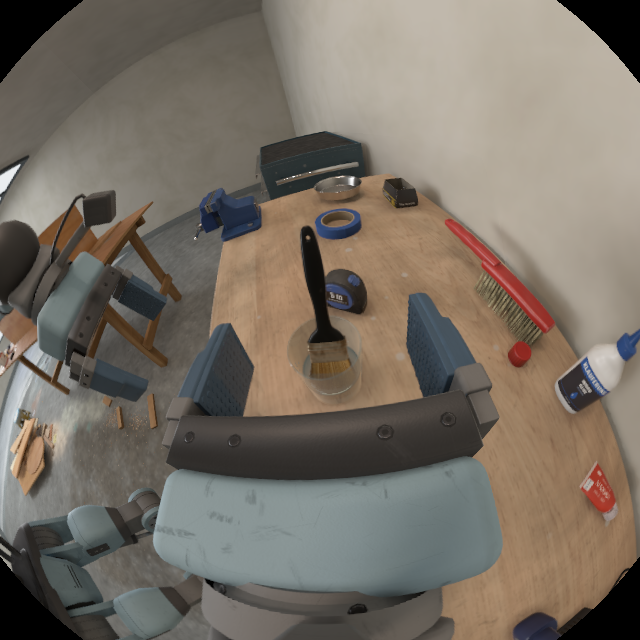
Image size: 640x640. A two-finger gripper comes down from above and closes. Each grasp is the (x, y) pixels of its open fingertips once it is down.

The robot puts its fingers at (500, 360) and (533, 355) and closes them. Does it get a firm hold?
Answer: No

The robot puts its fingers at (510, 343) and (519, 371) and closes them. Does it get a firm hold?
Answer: Yes

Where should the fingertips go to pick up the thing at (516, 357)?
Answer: [[506, 344], [529, 369]]

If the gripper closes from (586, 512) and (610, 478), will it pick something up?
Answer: Yes

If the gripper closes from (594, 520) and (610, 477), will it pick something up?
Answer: Yes

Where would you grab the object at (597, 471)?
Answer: [[590, 513], [609, 480]]

